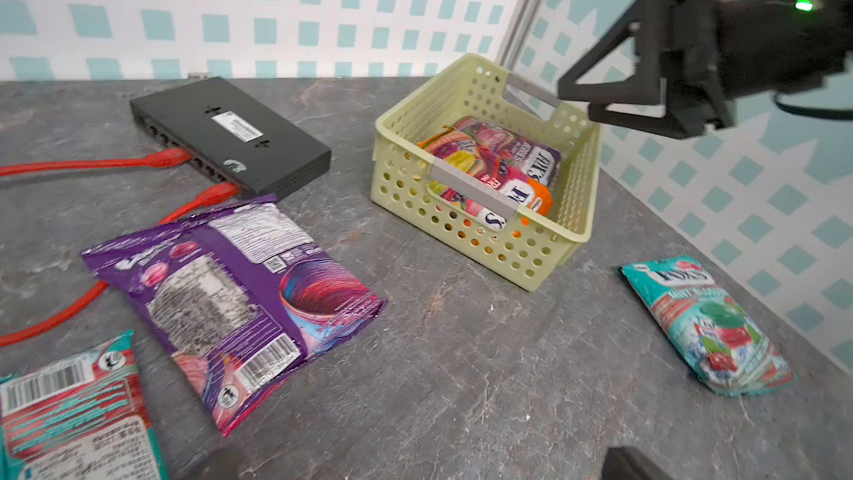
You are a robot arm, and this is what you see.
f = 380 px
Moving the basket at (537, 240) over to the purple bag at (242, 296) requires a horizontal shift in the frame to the left.
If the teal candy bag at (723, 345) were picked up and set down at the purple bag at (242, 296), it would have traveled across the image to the left.
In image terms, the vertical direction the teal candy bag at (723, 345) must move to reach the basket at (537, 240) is up.
